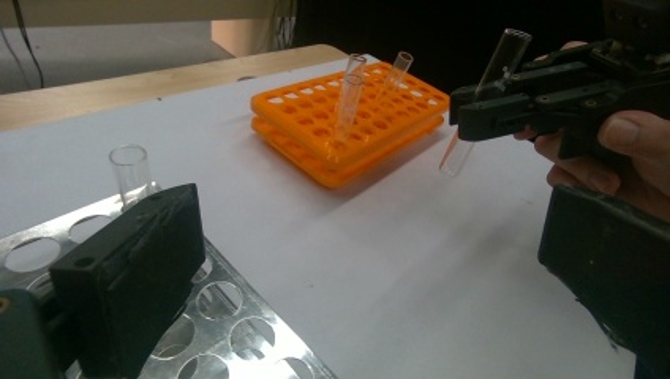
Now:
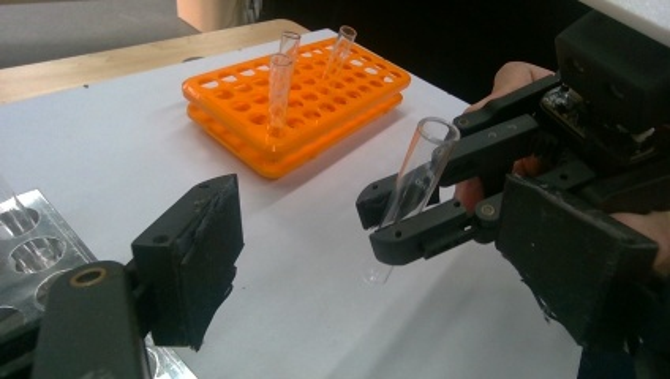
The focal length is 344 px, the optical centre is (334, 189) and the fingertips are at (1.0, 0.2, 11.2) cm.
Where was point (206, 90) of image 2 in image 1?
[272, 105]
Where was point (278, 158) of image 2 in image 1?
[338, 169]
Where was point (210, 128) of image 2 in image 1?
[274, 140]
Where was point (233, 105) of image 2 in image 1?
[297, 119]
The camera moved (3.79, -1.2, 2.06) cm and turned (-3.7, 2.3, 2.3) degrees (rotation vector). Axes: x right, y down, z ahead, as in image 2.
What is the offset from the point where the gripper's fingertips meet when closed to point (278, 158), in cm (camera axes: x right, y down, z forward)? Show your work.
Match in image 1: (338, 169)
Lens distortion: small
Corrected for the turn = (338, 169) rotated by (3.7, -2.3, -2.3) degrees = (323, 147)
Disparity in x = 323 - 278 = 45 px
Pixels from centre = 323 - 334 = -11 px
Depth = (focal length · move right - pixels from centre · move ahead) / disparity = (344 · 3.79 - (-11) · 2.06) / 45 = (1303.76 - (-22.66)) / 45 = 1326.42 / 45 = 29.5 cm
Right of the camera = (x - centre x) · depth / focal length = (278 - 334) · 29.5 / 344 = -4.8 cm
Down from the camera = (y - centre y) · depth / focal length = (158 - 189) · 29.5 / 344 = -2.7 cm
From the fingertips = (right, down, depth) - fingertips = (-4.8, -2.7, 29.5) - (1.0, 0.2, 11.2) = (-5.8, -2.9, 18.3) cm
Is that point where the fingertips would close? no
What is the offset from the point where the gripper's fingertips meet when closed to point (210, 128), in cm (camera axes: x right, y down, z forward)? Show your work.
Match in image 1: (274, 140)
Lens distortion: small
Corrected for the turn = (274, 140) rotated by (3.7, -2.3, -2.3) degrees = (256, 119)
Disparity in x = 256 - 210 = 46 px
Pixels from centre = 256 - 334 = -78 px
Depth = (focal length · move right - pixels from centre · move ahead) / disparity = (344 · 3.79 - (-78) · 2.06) / 46 = (1303.76 - (-160.68)) / 46 = 1464.44 / 46 = 31.8 cm
Right of the camera = (x - centre x) · depth / focal length = (210 - 334) · 31.8 / 344 = -11.5 cm
Down from the camera = (y - centre y) · depth / focal length = (128 - 189) · 31.8 / 344 = -5.6 cm
From the fingertips = (right, down, depth) - fingertips = (-11.5, -5.6, 31.8) - (1.0, 0.2, 11.2) = (-12.5, -5.8, 20.6) cm
Is that point where the fingertips would close? no
